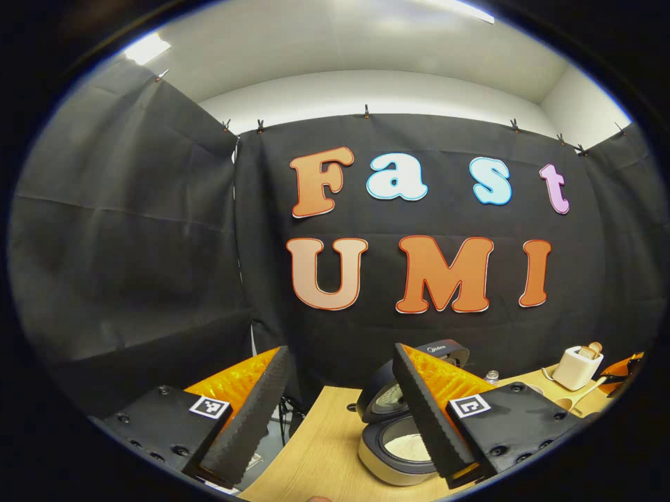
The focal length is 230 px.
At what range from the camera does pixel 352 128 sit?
83.2cm

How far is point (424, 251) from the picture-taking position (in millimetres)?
733

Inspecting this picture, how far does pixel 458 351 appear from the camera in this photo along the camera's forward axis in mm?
314

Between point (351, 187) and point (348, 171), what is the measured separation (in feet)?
0.265

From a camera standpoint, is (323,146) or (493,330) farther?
(323,146)

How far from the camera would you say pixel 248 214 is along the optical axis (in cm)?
90.8

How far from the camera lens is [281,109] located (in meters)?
0.913

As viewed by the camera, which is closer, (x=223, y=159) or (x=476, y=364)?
(x=476, y=364)

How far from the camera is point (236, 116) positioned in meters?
0.928

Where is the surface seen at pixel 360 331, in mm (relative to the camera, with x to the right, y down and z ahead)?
(96, 349, 795)

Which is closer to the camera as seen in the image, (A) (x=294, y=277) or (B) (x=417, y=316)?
(B) (x=417, y=316)

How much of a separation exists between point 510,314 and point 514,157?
75.5cm

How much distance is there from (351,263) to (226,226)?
1.784ft

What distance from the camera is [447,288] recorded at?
0.707 metres

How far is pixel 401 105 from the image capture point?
818 millimetres

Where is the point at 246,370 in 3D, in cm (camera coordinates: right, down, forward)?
(-5.3, 8.0, 10.6)

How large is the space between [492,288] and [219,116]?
65.05 inches
